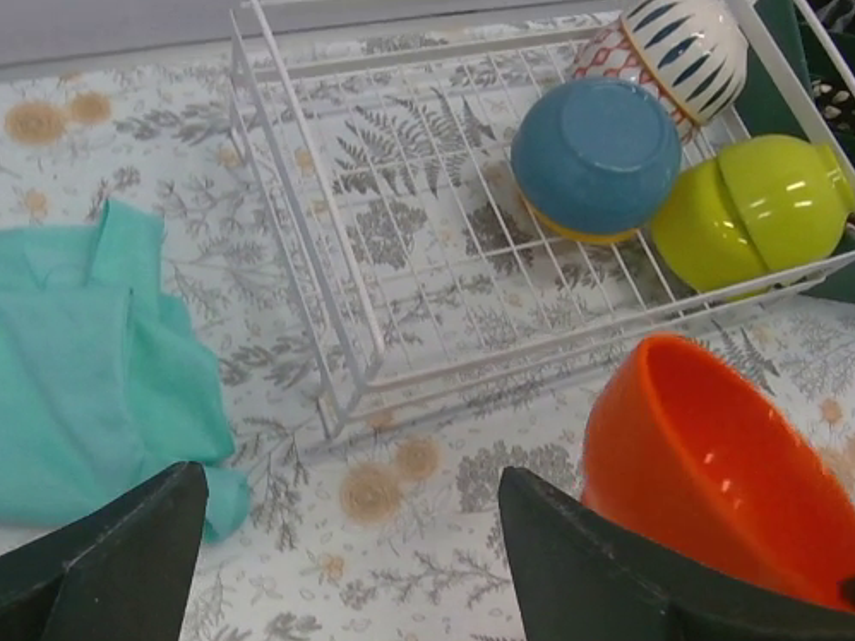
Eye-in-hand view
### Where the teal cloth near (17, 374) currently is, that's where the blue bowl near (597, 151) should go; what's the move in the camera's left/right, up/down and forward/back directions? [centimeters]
35.6cm to the left / 14.5cm down / 3.6cm back.

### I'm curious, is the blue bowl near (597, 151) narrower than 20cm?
Yes.

